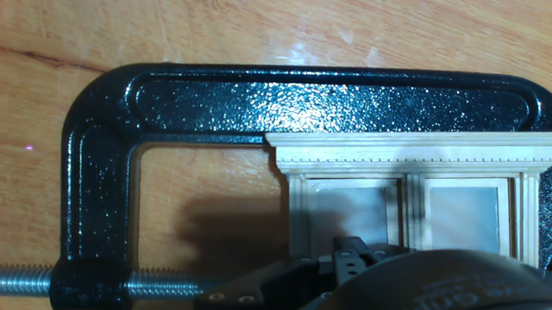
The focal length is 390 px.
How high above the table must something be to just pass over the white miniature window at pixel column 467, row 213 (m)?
0.02 metres.
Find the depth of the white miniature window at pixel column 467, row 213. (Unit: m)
0.22 metres.
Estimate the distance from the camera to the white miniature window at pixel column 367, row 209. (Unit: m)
0.22 metres.
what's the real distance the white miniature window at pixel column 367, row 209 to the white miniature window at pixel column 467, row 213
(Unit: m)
0.06 metres.
